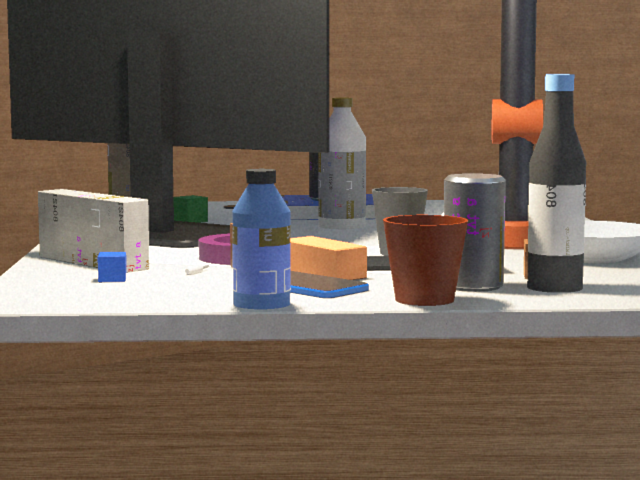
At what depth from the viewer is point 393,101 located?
5.239 meters

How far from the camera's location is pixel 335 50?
16.583ft

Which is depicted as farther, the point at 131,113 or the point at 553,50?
the point at 553,50

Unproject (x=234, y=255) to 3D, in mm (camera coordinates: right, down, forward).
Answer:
(-86, 16, 1349)

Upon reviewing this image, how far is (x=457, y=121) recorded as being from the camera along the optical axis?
17.840 ft

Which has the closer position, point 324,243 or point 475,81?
point 324,243

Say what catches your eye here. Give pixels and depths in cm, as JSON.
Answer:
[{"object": "cup", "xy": [425, 257], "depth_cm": 134.1}]

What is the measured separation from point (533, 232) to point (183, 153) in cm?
338.7

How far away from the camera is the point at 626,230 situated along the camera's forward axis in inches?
67.01

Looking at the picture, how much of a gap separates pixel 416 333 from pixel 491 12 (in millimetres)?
4308

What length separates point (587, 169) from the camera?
19.341 ft

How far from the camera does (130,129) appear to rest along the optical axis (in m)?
1.830

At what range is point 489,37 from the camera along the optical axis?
5483mm

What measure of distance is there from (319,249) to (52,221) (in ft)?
1.182

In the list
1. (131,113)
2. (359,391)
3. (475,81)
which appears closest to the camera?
(131,113)

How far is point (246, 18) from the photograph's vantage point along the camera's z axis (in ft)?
5.718

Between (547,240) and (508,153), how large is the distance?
13.08 inches

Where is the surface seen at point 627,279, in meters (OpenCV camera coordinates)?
(0.348, 0.045, 1.511)
